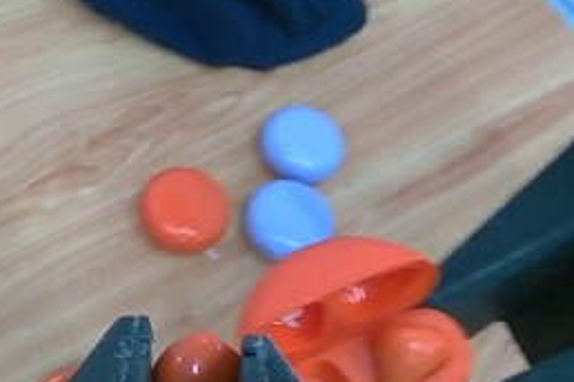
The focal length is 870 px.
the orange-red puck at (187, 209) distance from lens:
18.1 in.
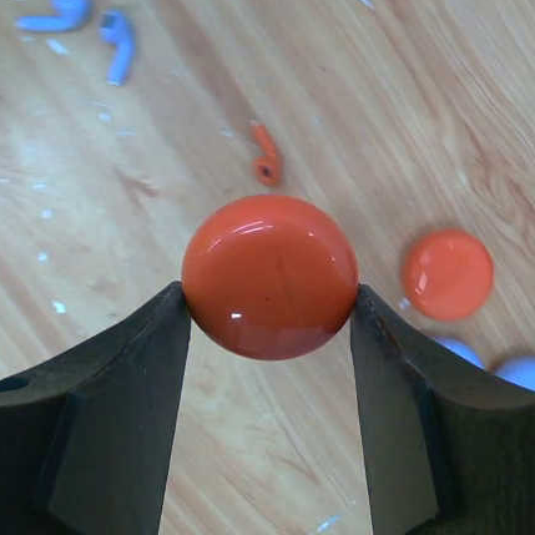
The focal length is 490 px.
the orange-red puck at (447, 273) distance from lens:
9.8 in.
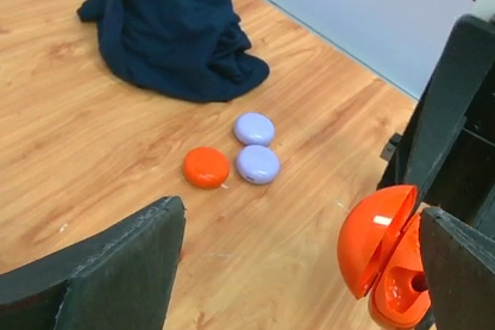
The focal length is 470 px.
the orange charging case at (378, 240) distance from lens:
6.3 in.
